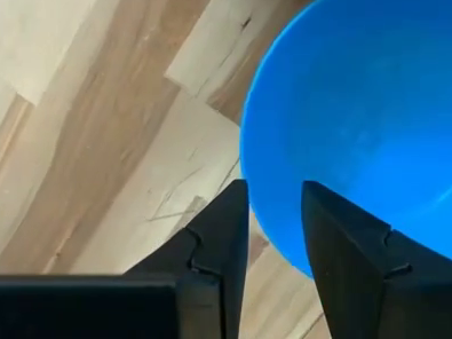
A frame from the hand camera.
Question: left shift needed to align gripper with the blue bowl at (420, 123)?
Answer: No

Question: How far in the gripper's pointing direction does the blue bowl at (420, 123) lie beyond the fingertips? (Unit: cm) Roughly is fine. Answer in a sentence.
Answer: In the gripper's forward direction, the gap from the tips to the blue bowl at (420, 123) measures 6 cm.

